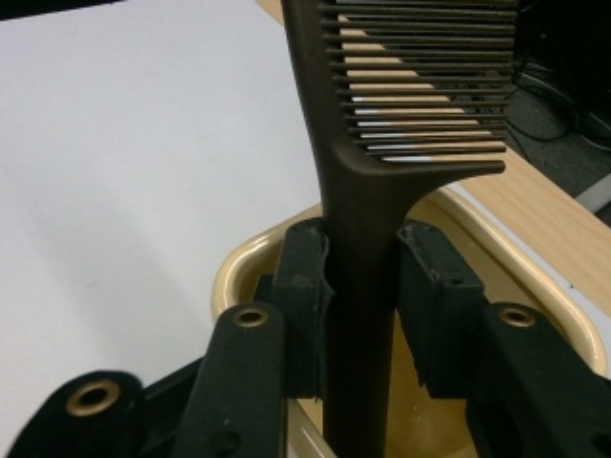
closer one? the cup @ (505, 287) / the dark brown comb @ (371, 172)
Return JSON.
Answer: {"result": "dark brown comb"}
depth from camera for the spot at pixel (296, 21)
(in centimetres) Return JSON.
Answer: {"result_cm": 9.1}
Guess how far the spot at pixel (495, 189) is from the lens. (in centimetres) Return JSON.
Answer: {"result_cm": 31.0}
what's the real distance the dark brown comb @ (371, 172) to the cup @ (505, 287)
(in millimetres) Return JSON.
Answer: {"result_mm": 59}
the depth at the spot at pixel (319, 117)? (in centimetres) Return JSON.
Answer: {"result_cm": 9.4}
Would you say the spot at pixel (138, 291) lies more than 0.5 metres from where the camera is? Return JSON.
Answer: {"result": false}
